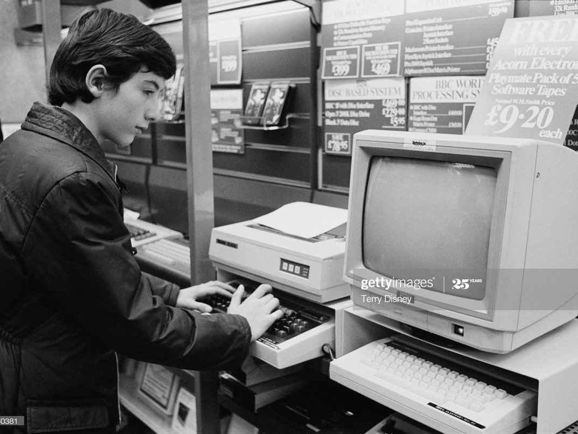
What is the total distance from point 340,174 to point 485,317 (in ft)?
4.16

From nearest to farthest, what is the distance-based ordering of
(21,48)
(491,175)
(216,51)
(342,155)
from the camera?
(491,175) < (342,155) < (216,51) < (21,48)

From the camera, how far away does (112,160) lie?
4.01m

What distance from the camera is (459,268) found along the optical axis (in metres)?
1.34

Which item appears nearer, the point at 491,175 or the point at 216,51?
the point at 491,175

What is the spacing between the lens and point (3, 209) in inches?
51.5

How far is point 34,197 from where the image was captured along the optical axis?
1.27 m

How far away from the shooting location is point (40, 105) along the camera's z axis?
140 centimetres

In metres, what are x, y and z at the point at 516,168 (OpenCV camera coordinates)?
(0.45, -0.10, 1.18)

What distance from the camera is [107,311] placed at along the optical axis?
132 cm

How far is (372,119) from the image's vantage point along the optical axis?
7.54ft

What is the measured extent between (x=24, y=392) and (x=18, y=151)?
55cm

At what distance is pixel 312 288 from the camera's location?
1649mm

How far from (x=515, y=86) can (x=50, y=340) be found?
1393mm

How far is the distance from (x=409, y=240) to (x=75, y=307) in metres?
0.79

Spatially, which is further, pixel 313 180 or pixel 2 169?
pixel 313 180

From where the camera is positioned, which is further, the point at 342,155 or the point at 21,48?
the point at 21,48

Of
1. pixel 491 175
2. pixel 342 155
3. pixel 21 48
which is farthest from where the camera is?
pixel 21 48

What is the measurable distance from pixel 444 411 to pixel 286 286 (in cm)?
65

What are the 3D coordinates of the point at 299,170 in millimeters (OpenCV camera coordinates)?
(45, -204, 2627)

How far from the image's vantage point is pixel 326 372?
1.65 metres

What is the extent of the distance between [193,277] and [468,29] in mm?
1249

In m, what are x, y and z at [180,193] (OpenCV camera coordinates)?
(-0.60, -0.13, 3.32)
